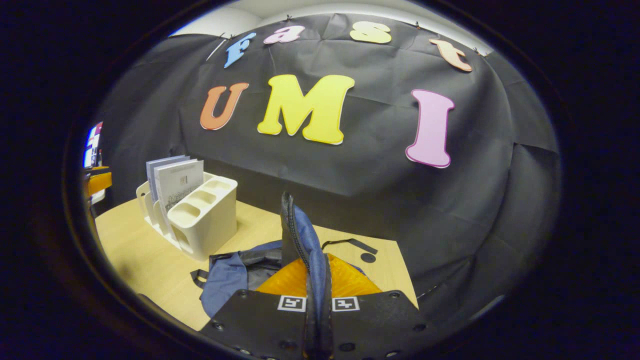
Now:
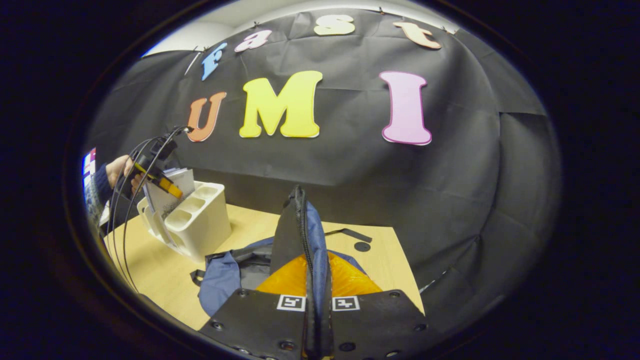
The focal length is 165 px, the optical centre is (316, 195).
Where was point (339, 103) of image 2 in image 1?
[366, 114]
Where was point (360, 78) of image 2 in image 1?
[390, 92]
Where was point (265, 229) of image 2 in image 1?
[272, 231]
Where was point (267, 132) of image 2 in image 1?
[288, 132]
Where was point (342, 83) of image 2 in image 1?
[372, 94]
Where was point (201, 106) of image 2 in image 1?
[220, 94]
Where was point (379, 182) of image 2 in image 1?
[393, 197]
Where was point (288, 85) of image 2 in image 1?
[317, 86]
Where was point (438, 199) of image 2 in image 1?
[444, 219]
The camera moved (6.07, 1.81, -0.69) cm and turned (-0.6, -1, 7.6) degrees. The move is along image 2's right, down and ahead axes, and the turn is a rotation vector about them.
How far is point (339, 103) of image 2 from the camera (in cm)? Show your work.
In image 1: (366, 114)
Lens distortion: too large to triangulate
Depth by eye: about 46.9 cm
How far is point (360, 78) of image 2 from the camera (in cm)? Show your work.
In image 1: (390, 92)
Lens distortion: too large to triangulate
Depth by eye: about 41.7 cm
